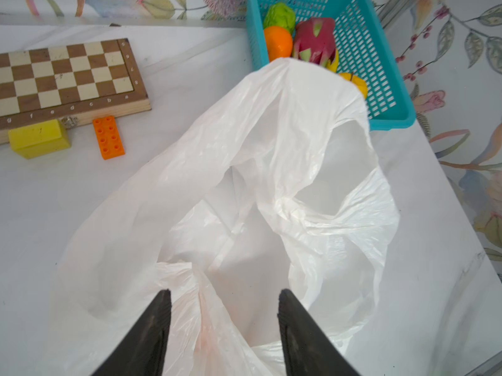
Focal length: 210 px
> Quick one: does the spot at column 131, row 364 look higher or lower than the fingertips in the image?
Lower
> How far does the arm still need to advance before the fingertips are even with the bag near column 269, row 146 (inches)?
4.4 in
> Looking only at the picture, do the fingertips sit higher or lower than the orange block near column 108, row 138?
Lower
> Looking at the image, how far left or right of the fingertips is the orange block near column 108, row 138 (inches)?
Left: 7.0 in
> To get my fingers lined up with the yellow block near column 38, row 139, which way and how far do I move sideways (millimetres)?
Left: 253 mm
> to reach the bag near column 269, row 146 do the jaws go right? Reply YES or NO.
YES
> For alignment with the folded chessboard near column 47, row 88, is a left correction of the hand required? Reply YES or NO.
YES
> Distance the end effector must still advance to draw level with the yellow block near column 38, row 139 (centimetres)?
22.5 cm
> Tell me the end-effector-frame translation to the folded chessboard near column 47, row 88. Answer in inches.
Left: 10.2 in, up: 2.6 in, forward: 11.0 in
